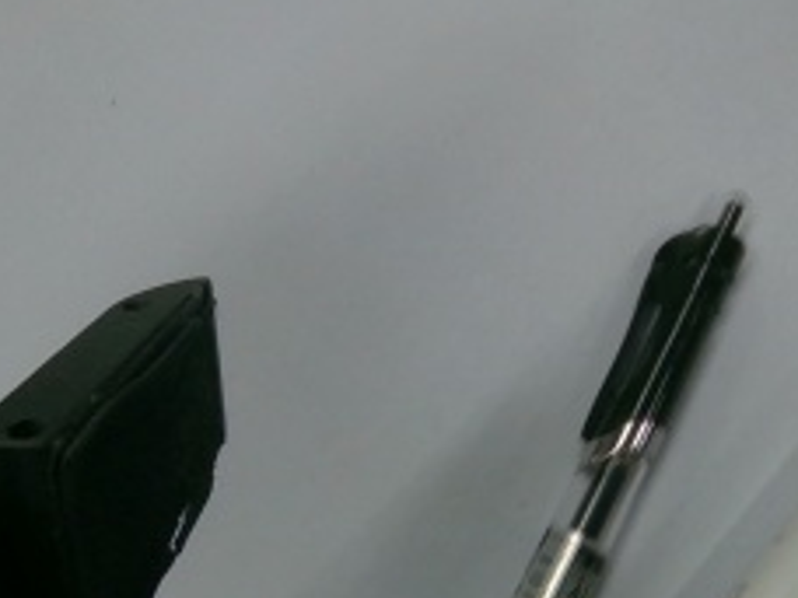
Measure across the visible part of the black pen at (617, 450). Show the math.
Real span ≈ 1.5 cm
Edges: (581, 435), (655, 467)
Span in the image = sqrt((655 - 581)^2 + (467 - 435)^2) = 81 px
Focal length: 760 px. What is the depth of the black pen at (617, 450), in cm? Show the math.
Distance = focal length * real span / span in the image = 760 * 1.5 / 81 = 14.1 cm
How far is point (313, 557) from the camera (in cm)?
15.0
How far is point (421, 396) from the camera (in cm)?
16.0
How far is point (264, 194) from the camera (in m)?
0.193
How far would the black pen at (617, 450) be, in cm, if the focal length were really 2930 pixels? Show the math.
Distance = focal length * real span / span in the image = 2930 * 1.5 / 81 = 54.3 cm
